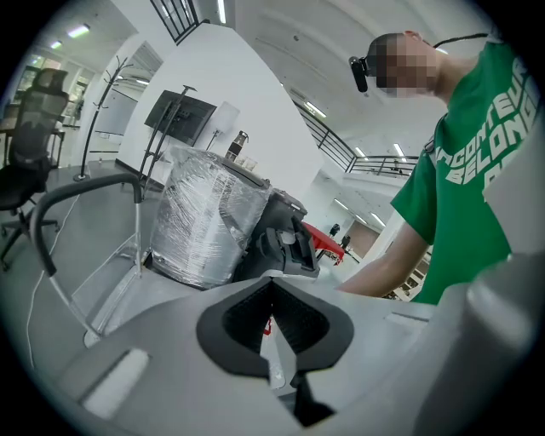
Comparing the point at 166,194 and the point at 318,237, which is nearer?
the point at 166,194

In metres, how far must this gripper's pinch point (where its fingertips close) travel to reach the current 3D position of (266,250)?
0.911

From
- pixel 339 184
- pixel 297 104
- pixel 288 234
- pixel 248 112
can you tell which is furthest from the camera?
pixel 339 184

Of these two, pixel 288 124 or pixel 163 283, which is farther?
pixel 288 124

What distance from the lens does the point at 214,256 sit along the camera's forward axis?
804 millimetres

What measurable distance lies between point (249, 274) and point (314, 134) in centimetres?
461.8

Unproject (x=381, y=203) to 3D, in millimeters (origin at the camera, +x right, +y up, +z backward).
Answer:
(3970, 533, -3816)

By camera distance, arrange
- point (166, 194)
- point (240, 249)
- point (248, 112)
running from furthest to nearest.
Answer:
point (248, 112) > point (240, 249) > point (166, 194)

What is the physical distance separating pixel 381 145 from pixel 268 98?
21.786 feet

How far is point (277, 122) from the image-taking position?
1947mm

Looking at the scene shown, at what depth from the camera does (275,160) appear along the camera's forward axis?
7.163ft

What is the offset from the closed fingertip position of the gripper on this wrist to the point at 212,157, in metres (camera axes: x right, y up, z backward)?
(-0.338, 0.394, -0.538)

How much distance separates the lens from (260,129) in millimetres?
1945

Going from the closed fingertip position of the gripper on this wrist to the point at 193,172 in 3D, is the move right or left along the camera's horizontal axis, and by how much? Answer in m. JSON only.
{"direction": "left", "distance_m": 0.433}

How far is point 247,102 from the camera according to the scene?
5.729ft

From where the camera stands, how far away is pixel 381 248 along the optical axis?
7.153 feet

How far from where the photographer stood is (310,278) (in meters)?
0.995

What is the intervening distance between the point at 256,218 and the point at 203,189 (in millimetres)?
405

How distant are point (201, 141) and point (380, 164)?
5.065m

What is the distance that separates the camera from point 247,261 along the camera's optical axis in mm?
1135

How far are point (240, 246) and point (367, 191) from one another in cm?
379.5

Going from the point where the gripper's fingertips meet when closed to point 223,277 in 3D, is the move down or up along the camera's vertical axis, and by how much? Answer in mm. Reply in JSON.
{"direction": "down", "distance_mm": 395}

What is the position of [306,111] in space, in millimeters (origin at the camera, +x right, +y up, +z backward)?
(1085, 3359, -3311)

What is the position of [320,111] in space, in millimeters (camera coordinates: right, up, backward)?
(2564, 5552, -5410)

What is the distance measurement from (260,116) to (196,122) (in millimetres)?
1042

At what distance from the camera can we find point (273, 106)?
184.1cm

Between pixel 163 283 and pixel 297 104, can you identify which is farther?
pixel 297 104
